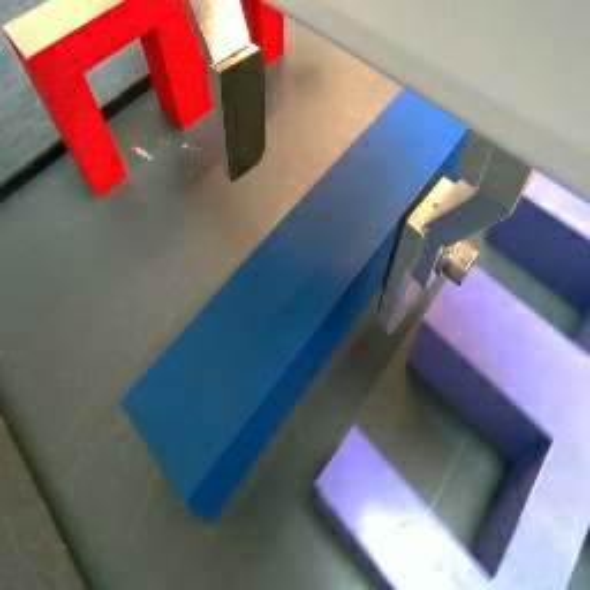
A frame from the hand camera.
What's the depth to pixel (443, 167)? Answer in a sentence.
The distance from the camera to pixel (443, 167) is 0.172 meters.
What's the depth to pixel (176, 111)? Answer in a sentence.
The distance from the camera to pixel (176, 111) is 0.232 meters.
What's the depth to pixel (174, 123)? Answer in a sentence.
The distance from the camera to pixel (174, 123) is 0.243 meters.
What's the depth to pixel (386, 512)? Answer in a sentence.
The distance from the camera to pixel (386, 512) is 0.114 meters.
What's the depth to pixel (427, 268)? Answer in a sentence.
The distance from the camera to pixel (427, 268) is 0.120 meters.
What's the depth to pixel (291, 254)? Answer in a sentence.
The distance from the camera to pixel (291, 254) is 0.148 meters.
